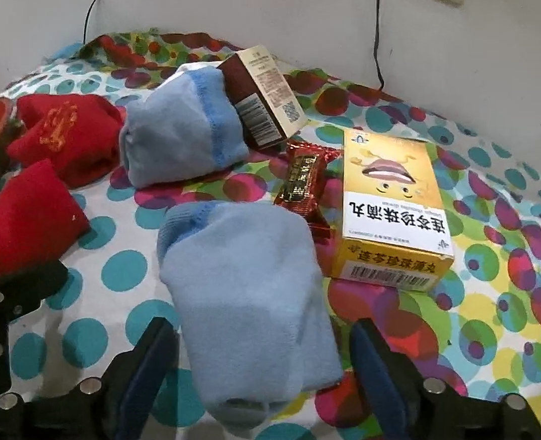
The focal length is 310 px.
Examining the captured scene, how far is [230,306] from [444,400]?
70 mm

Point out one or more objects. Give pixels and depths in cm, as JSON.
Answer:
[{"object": "red foil snack packet", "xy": [302, 180], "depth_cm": 15.2}, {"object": "brown carton", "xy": [262, 105], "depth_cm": 17.1}, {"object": "yellow medicine box", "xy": [393, 210], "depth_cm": 12.6}, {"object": "folded light-blue sock", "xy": [247, 296], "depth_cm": 9.5}, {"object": "polka-dot cloth", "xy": [488, 316], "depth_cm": 12.2}]

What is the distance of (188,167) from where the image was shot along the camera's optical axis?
0.535ft

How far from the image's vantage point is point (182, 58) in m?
0.313

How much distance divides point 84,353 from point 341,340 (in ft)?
0.363

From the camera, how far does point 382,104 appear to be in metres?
0.242

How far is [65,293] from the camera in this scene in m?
0.125

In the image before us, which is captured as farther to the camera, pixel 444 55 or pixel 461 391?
pixel 444 55

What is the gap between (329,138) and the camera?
212 millimetres

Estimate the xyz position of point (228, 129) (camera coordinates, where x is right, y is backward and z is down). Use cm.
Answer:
(-2.3, -16.5, -5.0)

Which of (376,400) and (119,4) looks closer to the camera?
(376,400)

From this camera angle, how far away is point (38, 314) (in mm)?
116

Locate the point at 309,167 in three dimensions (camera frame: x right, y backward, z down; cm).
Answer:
(2.0, -15.8, -2.7)

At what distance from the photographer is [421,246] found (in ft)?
0.373

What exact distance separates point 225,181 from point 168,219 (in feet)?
0.211

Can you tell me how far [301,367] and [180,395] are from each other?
0.050m

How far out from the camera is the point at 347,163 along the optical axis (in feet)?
0.480

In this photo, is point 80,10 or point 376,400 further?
point 80,10
